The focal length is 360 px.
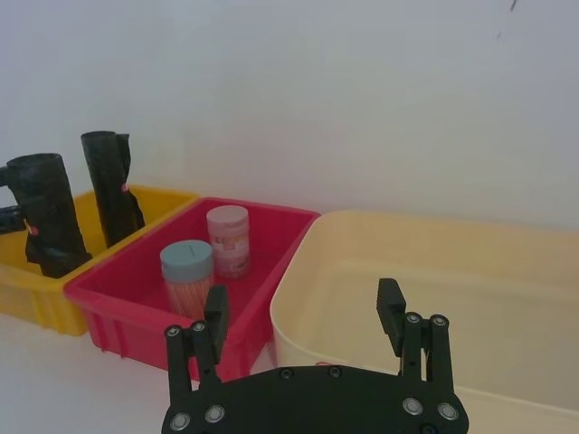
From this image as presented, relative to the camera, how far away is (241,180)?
0.537m

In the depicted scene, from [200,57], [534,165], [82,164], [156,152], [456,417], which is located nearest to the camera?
[456,417]

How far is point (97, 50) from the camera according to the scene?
0.533m

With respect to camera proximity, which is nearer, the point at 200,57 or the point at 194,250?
the point at 194,250

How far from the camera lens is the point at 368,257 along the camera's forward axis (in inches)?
17.67

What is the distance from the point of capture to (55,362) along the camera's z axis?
1.042 ft

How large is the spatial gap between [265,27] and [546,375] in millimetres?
464

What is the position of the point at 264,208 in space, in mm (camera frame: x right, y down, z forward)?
(-35, -12, 465)

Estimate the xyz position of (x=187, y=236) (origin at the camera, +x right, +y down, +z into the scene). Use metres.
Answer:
(-0.133, 0.025, 0.458)

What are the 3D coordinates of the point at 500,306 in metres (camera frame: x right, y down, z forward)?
(0.224, 0.096, 0.377)

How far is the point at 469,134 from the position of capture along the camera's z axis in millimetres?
403

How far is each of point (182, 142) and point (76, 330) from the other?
30.7cm

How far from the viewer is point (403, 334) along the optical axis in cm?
14.4

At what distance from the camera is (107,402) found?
28.0 cm

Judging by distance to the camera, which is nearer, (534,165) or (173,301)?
(173,301)

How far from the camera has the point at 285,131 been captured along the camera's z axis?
485mm

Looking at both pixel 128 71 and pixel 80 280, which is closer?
pixel 80 280

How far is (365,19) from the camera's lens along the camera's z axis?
388 millimetres

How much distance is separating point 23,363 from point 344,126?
419 mm

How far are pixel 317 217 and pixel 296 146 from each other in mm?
112

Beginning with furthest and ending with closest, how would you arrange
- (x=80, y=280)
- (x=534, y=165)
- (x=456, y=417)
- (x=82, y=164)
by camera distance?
(x=82, y=164) > (x=534, y=165) > (x=80, y=280) > (x=456, y=417)

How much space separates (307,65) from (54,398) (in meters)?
0.422

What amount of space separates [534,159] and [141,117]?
1.765 ft
